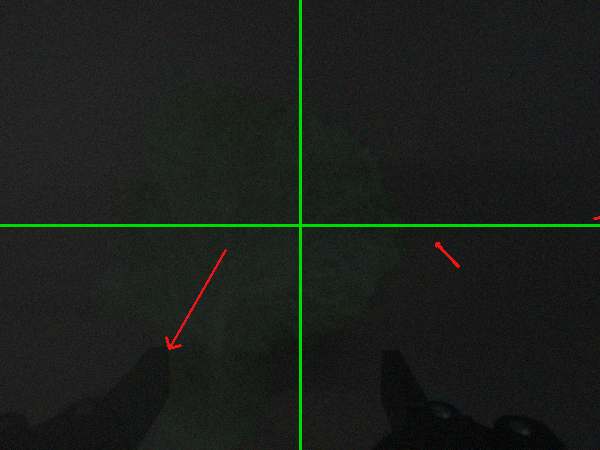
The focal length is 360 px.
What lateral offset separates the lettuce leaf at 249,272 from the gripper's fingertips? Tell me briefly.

0.009 m left, roughly.

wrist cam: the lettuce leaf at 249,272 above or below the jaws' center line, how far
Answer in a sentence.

I'd say 0.045 m up.

